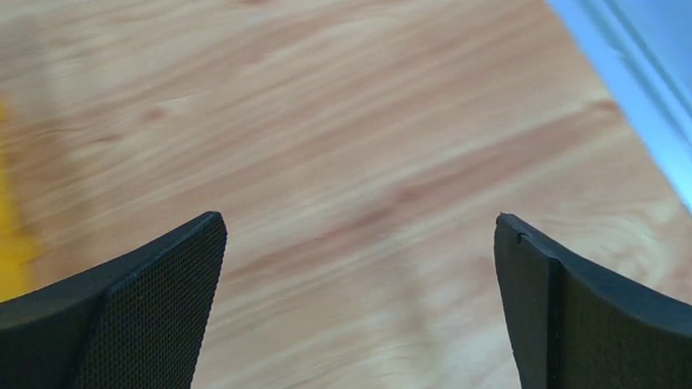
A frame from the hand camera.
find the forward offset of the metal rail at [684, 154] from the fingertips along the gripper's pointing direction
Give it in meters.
About 0.129 meters
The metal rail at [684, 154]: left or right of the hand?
Right
